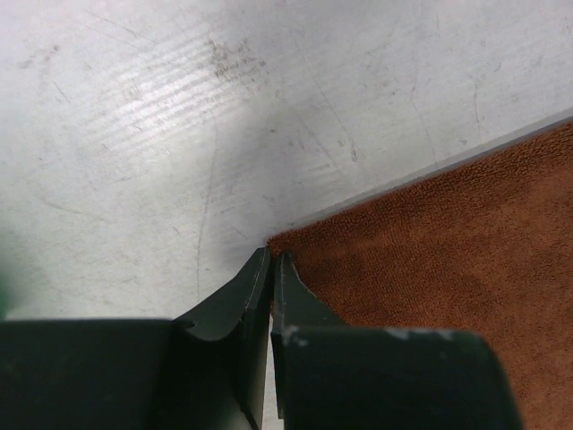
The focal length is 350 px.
- Along the viewing direction, how far away is point <126, 305>?
[a] 7.3 cm
[b] 16.1 cm
[c] 3.3 cm
[d] 1.5 cm
- b
- Along the viewing direction, how far away is point <150, 124>?
[a] 8.8 cm
[b] 13.0 cm
[c] 19.4 cm
[d] 28.8 cm
- b
- Along the viewing direction, how far away is point <381, 73>?
[a] 7.7 cm
[b] 12.7 cm
- b
